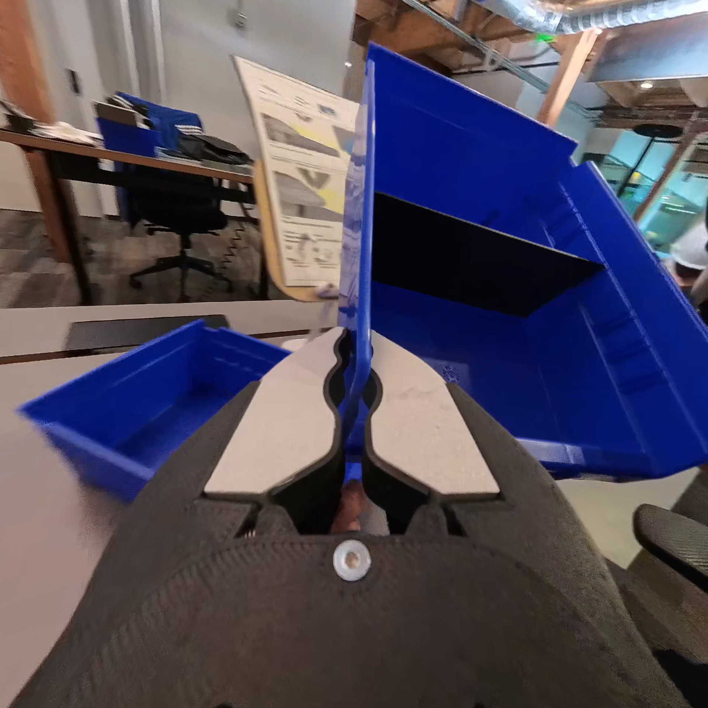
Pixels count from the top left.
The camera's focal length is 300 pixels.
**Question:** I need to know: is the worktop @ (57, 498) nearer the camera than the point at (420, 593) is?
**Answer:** no

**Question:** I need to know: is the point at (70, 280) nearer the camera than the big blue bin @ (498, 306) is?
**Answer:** no

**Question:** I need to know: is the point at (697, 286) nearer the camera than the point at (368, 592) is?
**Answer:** no

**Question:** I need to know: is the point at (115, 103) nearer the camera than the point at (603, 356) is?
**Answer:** no

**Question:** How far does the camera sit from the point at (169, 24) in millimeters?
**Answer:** 3013 mm

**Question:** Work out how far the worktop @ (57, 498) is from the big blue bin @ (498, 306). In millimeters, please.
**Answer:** 462 mm

